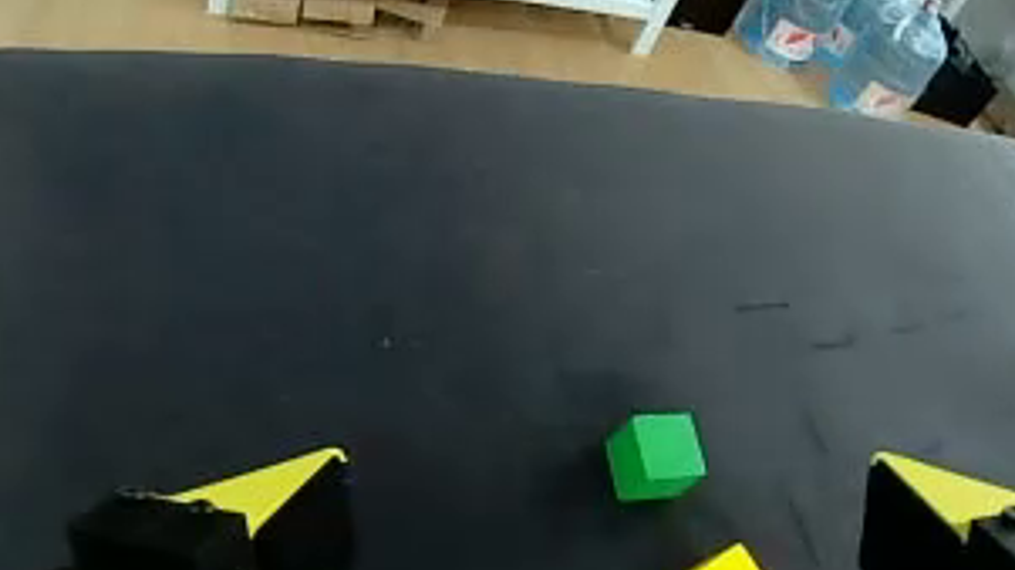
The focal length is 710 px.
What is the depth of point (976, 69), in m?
2.229
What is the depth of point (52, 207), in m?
0.259
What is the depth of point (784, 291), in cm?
42.6
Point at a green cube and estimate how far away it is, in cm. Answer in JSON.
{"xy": [659, 460], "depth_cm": 28.4}
